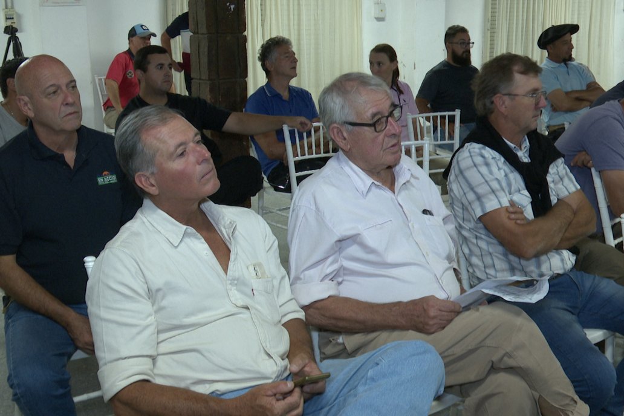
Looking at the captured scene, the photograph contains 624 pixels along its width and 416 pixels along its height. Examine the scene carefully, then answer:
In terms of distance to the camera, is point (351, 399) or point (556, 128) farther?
point (556, 128)

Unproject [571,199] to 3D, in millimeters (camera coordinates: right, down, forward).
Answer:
(866, -29, 2273)

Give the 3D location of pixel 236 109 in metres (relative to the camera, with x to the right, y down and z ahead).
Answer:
(-0.41, -0.53, 3.67)

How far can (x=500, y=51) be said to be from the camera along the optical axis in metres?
8.58

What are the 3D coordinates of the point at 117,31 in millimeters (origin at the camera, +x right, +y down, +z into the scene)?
(-1953, -1777, 6836)

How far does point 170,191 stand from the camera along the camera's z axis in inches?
62.5

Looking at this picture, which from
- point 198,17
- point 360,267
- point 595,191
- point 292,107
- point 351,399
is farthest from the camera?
point 292,107

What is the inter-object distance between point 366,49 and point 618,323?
6489mm

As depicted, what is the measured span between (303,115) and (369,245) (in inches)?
98.9

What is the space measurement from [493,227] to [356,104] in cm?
57

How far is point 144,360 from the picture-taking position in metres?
1.40

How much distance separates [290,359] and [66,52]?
566 centimetres

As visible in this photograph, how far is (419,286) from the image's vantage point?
183cm

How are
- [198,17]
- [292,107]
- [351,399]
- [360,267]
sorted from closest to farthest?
[351,399], [360,267], [198,17], [292,107]

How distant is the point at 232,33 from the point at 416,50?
15.4 feet

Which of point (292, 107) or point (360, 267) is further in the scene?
point (292, 107)

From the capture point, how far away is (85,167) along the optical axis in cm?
207

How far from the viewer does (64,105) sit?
2029mm

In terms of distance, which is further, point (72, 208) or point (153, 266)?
point (72, 208)

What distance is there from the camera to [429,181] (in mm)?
2074

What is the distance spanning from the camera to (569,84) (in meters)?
5.05

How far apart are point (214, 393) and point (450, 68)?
13.8ft

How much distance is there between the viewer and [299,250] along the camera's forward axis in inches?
71.9
